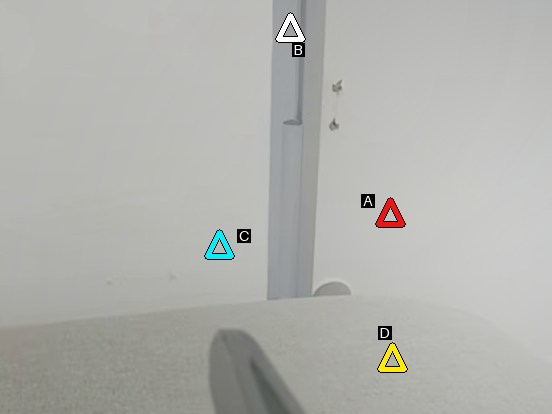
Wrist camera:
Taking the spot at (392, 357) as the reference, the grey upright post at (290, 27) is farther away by 164 millimeters.
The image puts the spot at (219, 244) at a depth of 695 millimeters.
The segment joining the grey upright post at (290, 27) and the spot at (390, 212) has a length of 266 millimeters.
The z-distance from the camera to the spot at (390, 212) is 818 millimeters.
